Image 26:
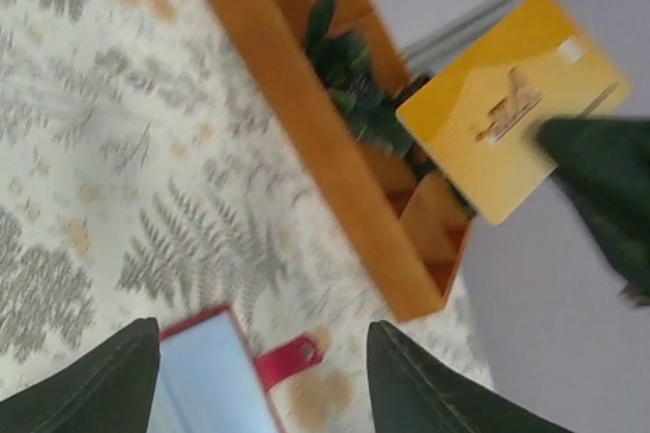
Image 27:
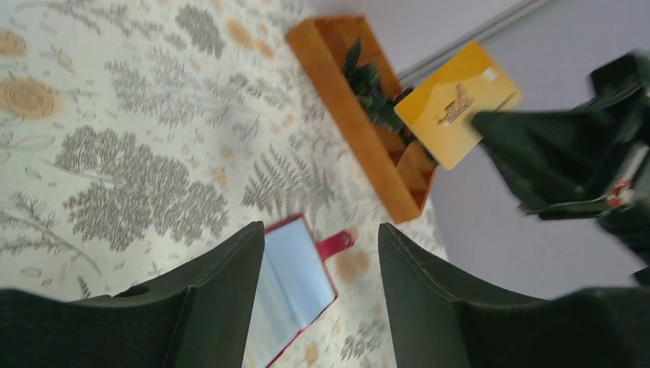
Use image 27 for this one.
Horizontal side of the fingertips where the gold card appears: right
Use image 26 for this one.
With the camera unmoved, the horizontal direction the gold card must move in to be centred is left.
